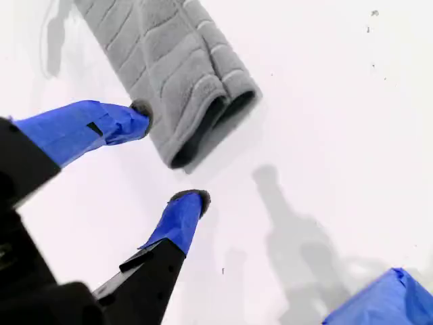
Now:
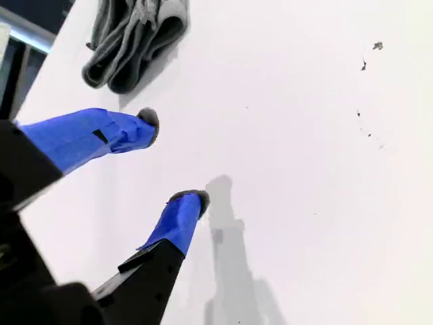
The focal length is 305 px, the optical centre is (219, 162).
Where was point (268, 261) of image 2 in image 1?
[331, 180]
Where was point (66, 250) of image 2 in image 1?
[126, 229]
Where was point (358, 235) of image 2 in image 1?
[393, 146]
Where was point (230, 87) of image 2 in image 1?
[251, 60]
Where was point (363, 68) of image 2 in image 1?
[368, 31]
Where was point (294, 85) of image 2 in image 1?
[313, 51]
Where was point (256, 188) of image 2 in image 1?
[305, 135]
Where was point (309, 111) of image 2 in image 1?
[332, 69]
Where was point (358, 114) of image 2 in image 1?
[373, 66]
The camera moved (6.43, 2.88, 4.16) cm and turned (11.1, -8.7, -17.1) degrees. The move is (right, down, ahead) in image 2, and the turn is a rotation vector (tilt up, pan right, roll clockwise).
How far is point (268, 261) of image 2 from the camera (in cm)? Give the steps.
In image 1: (331, 180)
Lens distortion: small
With the camera's turn undone = (331, 180) rotated by (-11.1, 8.7, 17.1) degrees = (372, 287)
Parallax in x = 372 - 268 = 104 px
Pixels from centre = 372 - 219 = 153 px
Depth = (focal length * move right - pixels from centre * move ahead) / parallax = (305 * 6.43 - 153 * 4.16) / 104 = (1961.15 - 636.48) / 104 = 1324.67 / 104 = 12.7 cm
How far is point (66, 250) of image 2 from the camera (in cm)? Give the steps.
In image 1: (126, 229)
Lens distortion: small
With the camera's turn undone = (126, 229) rotated by (-11.1, 8.7, 17.1) degrees = (146, 265)
Parallax in x = 146 - 66 = 80 px
Pixels from centre = 146 - 219 = -73 px
Depth = (focal length * move right - pixels from centre * move ahead) / parallax = (305 * 6.43 - (-73) * 4.16) / 80 = (1961.15 - (-303.68)) / 80 = 2264.83 / 80 = 28.3 cm
